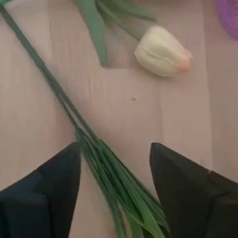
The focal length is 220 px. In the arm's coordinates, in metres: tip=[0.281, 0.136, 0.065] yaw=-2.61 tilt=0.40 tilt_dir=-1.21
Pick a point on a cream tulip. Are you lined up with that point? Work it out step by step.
Cream tulip: at (161, 51)
Spot straight below the gripper: (100, 142)
Offset right in the picture ~ 0.047 m
Offset up in the picture ~ 0.073 m
Picture right, in the arm's axes = (cos(yaw), sin(yaw)) = (cos(-2.61), sin(-2.61)) = (-0.862, -0.507)
Picture up, in the arm's axes = (-sin(yaw), cos(yaw)) = (0.507, -0.862)
Move = offset right * picture right + offset up * picture up = 0.047 * (-0.862, -0.507) + 0.073 * (0.507, -0.862) = (-0.004, -0.087) m
Target = tip + move = (0.281, 0.136) + (-0.004, -0.087) = (0.277, 0.049) m
Length of the move = sqrt((-0.004)**2 + (-0.087)**2) = 0.087 m
Lined up (within 0.02 m)? 0.087 >= 0.02, so no
